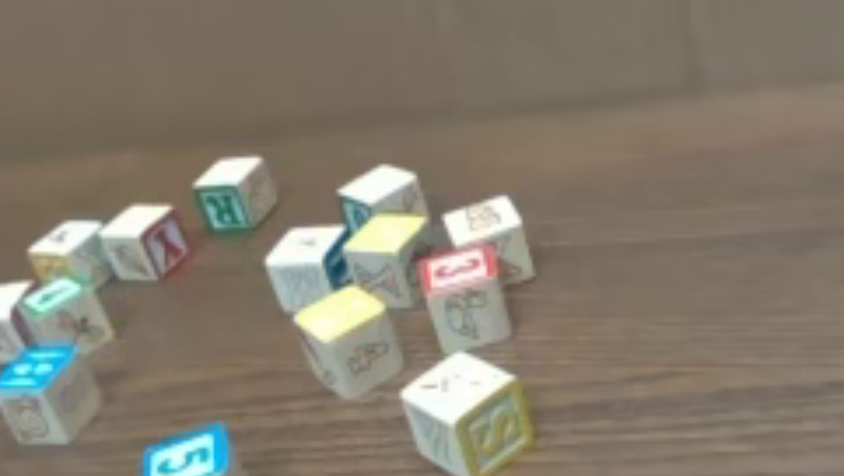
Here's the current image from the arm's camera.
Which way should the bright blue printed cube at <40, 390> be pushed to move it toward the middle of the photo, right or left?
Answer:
Right.
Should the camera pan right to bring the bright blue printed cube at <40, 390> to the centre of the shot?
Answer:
No.
